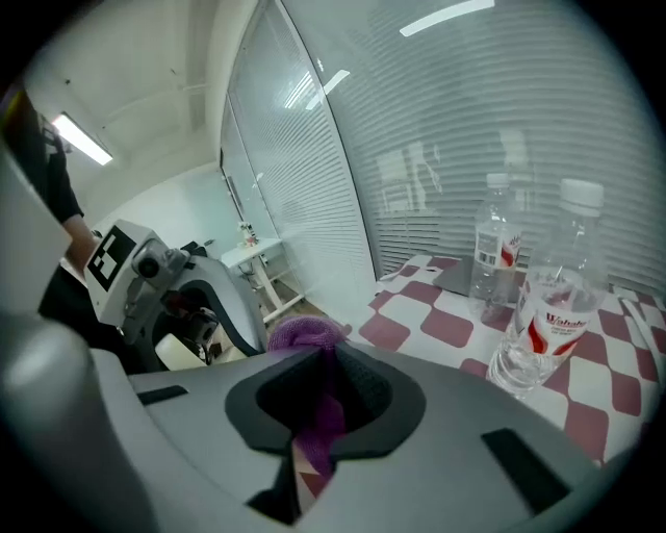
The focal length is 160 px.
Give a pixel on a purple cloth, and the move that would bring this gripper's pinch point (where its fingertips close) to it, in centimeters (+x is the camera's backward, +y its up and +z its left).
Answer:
[309, 338], offset (0.4, 0.1, 0.9)

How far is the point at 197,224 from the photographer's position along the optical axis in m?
2.265

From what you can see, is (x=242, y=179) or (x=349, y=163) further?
(x=242, y=179)

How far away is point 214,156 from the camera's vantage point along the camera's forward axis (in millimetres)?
2167

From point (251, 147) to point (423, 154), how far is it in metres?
1.316

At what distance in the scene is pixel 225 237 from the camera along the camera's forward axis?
2.586 m

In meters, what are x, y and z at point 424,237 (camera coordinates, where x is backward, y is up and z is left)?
(-0.463, 0.084, -0.297)

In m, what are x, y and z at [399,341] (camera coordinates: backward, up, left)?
(-0.239, -0.133, -0.113)

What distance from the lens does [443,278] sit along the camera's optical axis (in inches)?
12.81

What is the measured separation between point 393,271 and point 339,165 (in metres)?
0.477

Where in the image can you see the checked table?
(609,391)

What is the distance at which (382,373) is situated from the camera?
62 millimetres

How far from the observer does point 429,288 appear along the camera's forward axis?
12.81 inches

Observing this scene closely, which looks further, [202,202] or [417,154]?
[202,202]

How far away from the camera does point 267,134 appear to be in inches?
31.10

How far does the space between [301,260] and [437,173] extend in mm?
1147

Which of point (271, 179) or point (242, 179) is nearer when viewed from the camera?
point (271, 179)

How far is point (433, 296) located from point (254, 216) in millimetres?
2004

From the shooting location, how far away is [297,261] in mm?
1412
